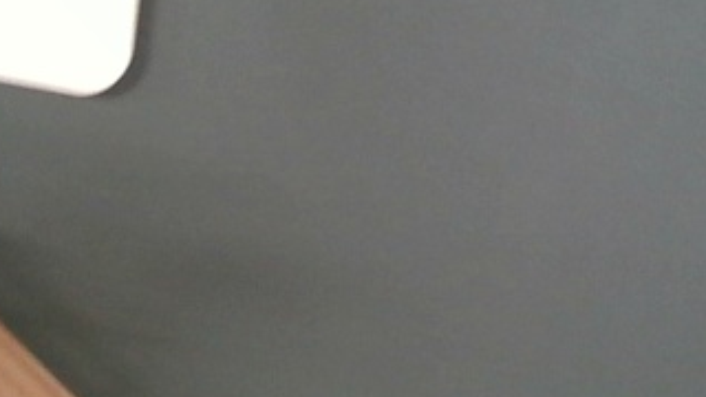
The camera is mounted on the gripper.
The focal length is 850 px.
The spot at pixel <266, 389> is 0.0cm above the work surface.
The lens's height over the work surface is 59.1cm.
